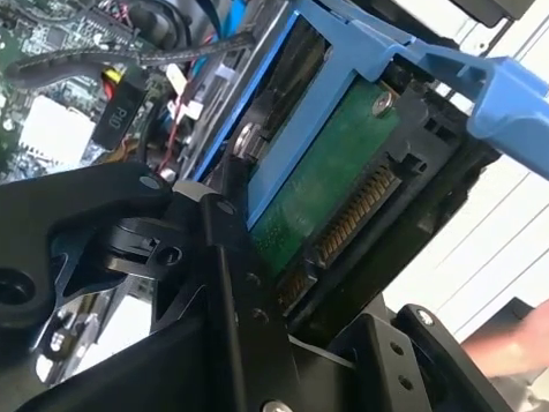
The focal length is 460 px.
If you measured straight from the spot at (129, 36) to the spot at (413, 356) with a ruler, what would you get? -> 28.2 cm
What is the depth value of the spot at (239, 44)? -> 20.6 cm
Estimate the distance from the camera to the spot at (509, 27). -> 17.4 cm
